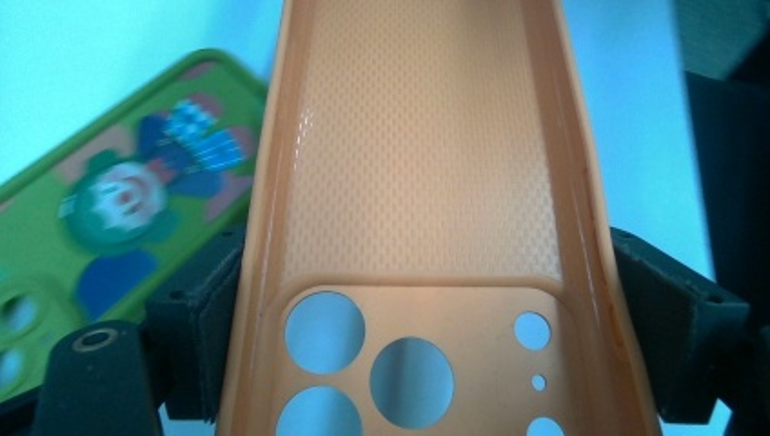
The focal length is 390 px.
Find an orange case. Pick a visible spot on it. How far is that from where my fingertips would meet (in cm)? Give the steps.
Where the fingertips would meet: at (420, 240), depth ≈ 11.2 cm
Orange case: at (429, 202), depth ≈ 9.0 cm
Forward = object depth − fingertip depth = 9.0 − 11.2 = -2.2 cm
Right of the fingertips ≈ 0.0 cm
Down from the fingertips ≈ -1.0 cm
Distance = √(forward² + right² + down²) = √((-2.2)² + 0.0² + (-1.0)²) = 2.4 cm
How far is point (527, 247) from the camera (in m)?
0.085
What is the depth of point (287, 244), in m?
0.085
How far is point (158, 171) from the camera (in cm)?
15.5
